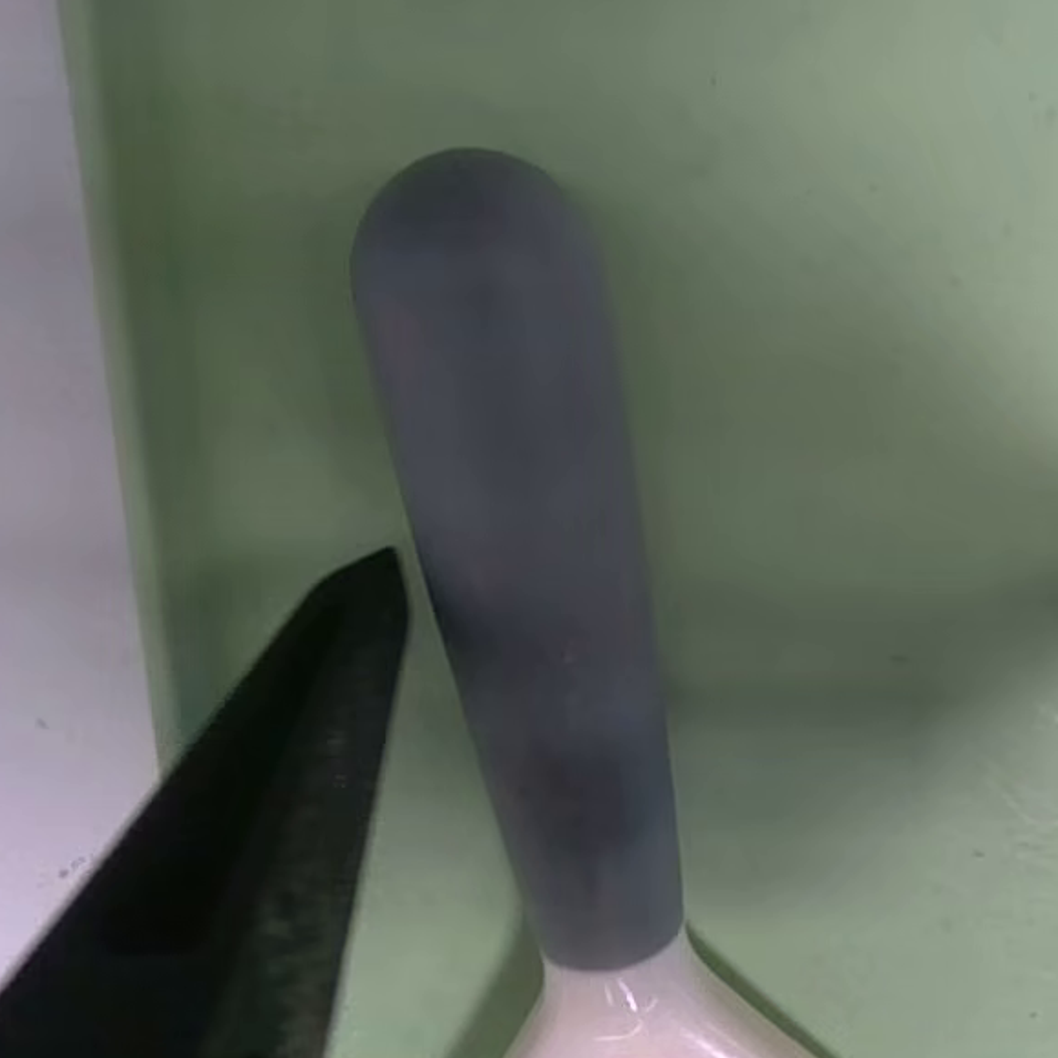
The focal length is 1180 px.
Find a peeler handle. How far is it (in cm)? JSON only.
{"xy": [479, 282], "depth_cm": 10.7}
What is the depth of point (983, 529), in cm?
13.3
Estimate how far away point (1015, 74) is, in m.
0.118
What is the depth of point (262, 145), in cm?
12.2
